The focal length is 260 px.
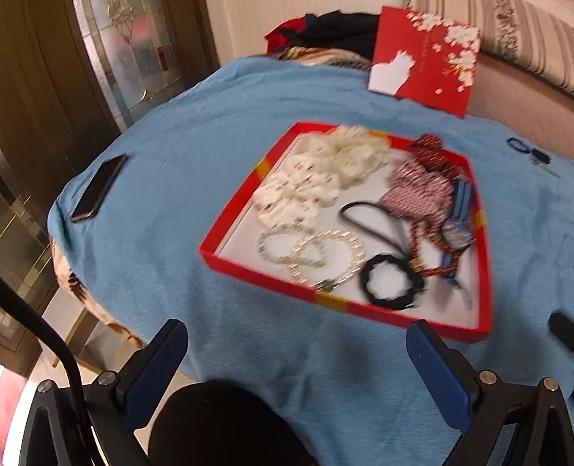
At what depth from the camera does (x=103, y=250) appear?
29.2 centimetres

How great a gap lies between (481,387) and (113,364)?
882 mm

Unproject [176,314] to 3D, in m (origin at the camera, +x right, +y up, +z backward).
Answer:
(-0.107, -0.077, -0.225)

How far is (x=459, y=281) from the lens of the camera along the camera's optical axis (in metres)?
0.208

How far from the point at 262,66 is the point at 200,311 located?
26.42 inches

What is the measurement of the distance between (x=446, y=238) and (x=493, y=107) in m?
0.524

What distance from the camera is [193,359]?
19.9 cm

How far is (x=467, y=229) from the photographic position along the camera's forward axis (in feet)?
0.756

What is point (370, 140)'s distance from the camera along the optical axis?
0.322 meters

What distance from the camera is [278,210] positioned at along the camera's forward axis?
10.22 inches

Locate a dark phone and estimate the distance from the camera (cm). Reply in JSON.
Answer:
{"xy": [99, 187], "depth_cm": 37.1}

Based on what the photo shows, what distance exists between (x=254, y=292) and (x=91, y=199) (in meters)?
0.357

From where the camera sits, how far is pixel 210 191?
1.055ft

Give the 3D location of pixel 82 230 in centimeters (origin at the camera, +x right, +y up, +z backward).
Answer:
(-33.4, 0.9, -32.7)

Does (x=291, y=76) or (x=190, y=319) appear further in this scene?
(x=291, y=76)

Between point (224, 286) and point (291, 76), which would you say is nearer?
point (224, 286)

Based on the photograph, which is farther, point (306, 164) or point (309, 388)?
point (306, 164)

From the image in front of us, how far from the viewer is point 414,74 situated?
1.464 ft

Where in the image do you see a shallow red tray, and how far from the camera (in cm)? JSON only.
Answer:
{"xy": [258, 276], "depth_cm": 21.8}
